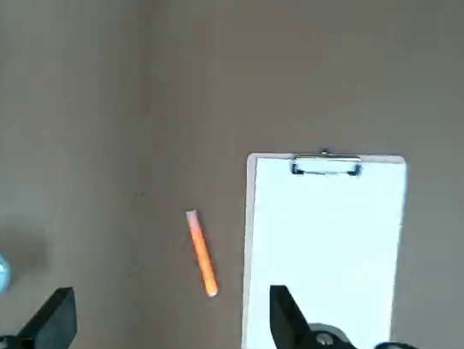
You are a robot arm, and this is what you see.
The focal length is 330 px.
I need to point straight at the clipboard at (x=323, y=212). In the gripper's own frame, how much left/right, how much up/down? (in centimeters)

The sideways and vertical offset from the gripper's axis to the clipboard at (x=323, y=212) is 19.7 centimeters to the right and 4.2 centimeters down.

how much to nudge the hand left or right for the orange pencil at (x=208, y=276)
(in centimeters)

2.9 centimeters to the right to line up with the orange pencil at (x=208, y=276).

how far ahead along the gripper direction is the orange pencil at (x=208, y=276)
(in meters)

0.325 meters ahead.

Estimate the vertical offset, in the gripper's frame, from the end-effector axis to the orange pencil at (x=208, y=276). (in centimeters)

In gripper coordinates, the vertical correction needed to align with the orange pencil at (x=208, y=276) is 14.1 centimeters down.

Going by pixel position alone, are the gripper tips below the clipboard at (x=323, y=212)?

Yes.

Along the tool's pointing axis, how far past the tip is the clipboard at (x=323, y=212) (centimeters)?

32.1 centimeters from the fingertips.

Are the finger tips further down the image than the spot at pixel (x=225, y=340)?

No.

